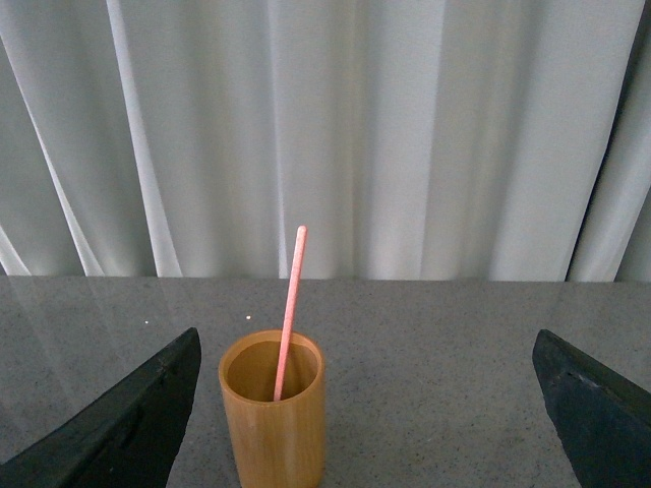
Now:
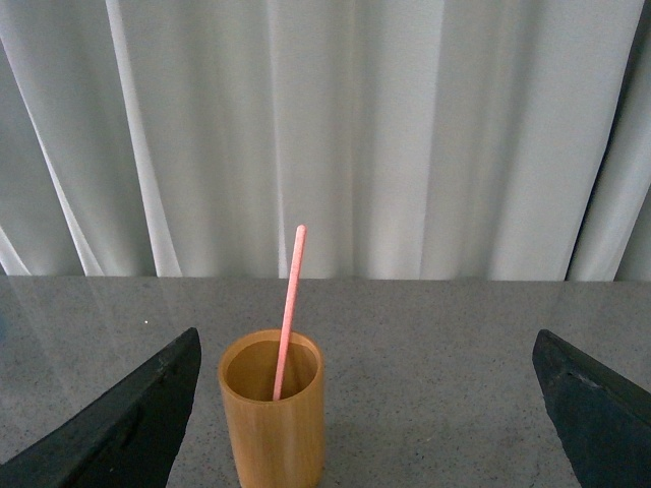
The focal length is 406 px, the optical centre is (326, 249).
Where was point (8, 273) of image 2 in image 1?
[8, 273]
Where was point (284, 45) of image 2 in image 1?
[285, 45]
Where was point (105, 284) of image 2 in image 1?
[105, 284]
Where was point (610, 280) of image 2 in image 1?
[611, 280]
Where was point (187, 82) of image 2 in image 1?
[188, 83]
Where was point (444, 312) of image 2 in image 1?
[444, 313]
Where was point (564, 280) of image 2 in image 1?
[564, 280]
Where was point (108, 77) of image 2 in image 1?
[109, 77]
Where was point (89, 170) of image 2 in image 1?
[89, 170]
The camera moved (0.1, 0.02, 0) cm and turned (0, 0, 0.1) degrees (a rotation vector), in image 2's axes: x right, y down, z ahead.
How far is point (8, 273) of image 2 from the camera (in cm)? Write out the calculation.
In image 1: (8, 273)
Lens distortion: small
With the camera's turn undone = (8, 273) rotated by (0, 0, -0.1) degrees = (8, 274)
Parallax in y = 274 - 273 = 1 px, too small to triangulate
Estimated depth ≈ 67.4 cm
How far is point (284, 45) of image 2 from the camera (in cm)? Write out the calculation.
In image 1: (285, 45)
Lens distortion: small
With the camera's turn undone = (285, 45) rotated by (0, 0, -0.1) degrees = (285, 45)
Parallax in x = 285 - 284 = 1 px, too small to triangulate
Estimated depth ≈ 46.5 cm
